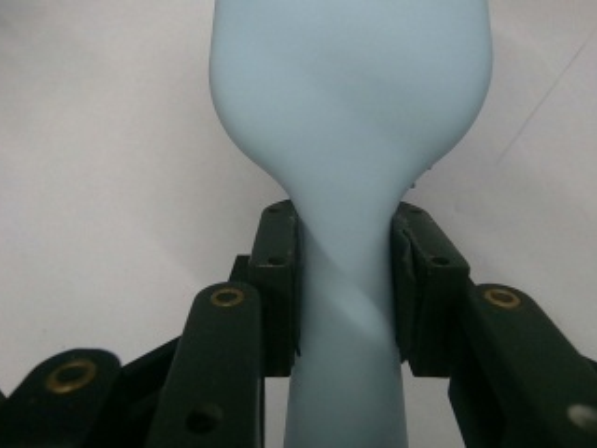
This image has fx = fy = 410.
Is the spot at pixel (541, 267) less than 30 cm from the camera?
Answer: yes
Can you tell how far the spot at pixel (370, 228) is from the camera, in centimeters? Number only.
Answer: 8.3
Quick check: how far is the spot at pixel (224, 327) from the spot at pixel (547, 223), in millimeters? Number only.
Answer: 157
